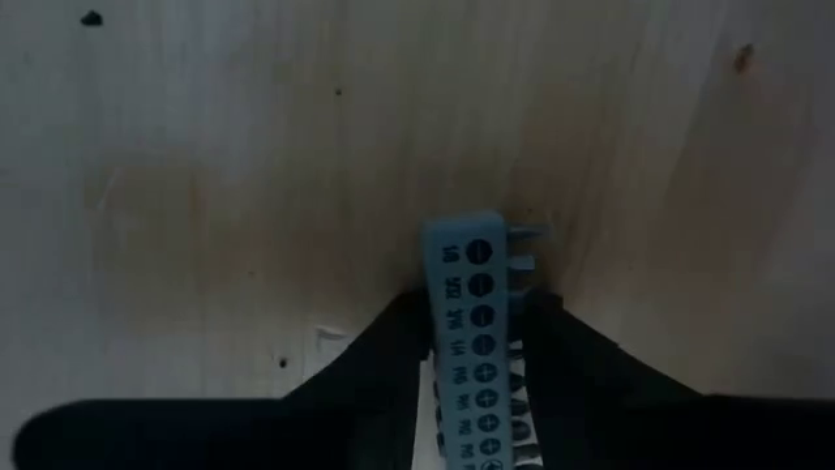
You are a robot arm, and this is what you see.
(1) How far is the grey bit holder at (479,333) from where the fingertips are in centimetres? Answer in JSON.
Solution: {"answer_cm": 1.3}
